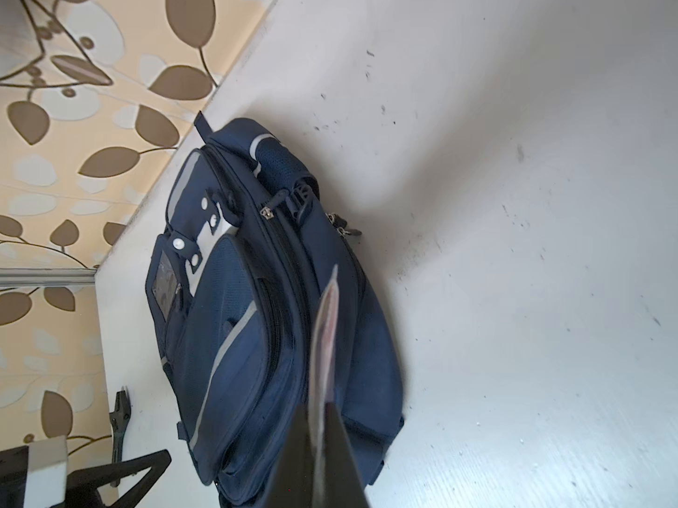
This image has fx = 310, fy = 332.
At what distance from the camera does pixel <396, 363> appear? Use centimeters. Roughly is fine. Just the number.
30
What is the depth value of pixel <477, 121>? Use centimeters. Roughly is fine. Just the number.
29
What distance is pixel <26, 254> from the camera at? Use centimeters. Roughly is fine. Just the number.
70
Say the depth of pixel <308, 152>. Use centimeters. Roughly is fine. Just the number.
40
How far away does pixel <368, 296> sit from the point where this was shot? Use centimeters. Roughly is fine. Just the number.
30
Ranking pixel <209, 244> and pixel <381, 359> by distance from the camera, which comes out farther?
pixel <209, 244>
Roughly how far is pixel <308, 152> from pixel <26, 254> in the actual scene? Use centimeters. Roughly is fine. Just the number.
79
